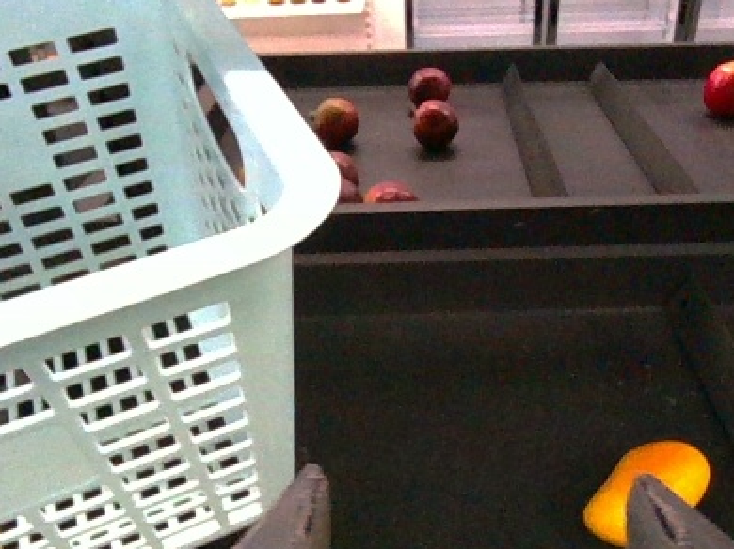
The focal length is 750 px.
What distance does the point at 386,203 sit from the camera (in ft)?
3.163

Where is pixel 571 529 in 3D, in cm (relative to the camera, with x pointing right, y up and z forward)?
(16.3, -20.4, 57.6)

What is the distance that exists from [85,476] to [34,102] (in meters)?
0.241

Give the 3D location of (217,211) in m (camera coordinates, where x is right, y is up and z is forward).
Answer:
(-0.073, 0.031, 0.378)

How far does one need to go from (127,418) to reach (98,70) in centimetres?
25.6

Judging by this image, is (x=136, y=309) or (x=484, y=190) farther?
(x=484, y=190)

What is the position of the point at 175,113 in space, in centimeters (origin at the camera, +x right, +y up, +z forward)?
(-10.9, 9.2, 44.6)

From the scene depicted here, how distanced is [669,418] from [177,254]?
23.52 inches

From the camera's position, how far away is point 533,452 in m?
0.659

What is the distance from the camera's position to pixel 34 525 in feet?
0.929

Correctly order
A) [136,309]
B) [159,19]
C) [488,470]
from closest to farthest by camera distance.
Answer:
[136,309] < [159,19] < [488,470]

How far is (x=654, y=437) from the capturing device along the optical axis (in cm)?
66.3

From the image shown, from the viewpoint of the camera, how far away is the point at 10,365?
0.685 feet

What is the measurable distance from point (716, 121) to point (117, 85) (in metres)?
1.176

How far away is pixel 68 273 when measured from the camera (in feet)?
1.586

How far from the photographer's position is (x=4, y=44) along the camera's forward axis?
412 mm

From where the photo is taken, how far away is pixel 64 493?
0.277m

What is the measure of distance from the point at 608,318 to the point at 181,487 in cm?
64.1

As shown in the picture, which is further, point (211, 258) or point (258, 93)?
point (258, 93)

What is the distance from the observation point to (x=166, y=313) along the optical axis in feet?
0.711

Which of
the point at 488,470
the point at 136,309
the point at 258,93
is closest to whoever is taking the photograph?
the point at 136,309

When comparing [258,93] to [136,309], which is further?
[258,93]

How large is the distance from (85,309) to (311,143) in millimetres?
93
